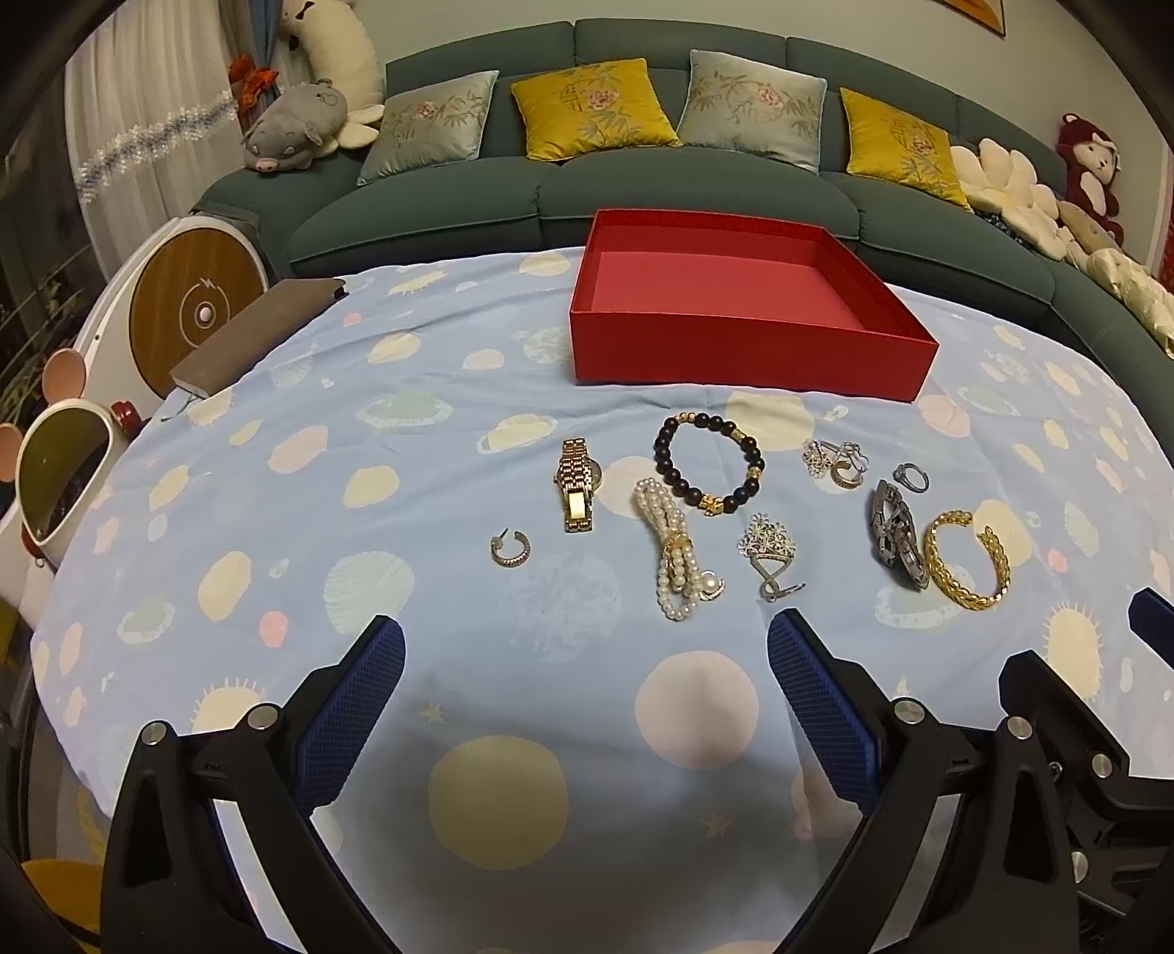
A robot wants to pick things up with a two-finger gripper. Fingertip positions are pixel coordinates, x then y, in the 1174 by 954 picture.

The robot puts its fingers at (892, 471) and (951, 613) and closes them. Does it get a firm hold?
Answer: No

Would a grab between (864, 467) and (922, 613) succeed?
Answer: Yes

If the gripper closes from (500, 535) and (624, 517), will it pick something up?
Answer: No

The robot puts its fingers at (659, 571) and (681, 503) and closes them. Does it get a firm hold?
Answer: No

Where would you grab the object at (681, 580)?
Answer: [[630, 540], [709, 523]]

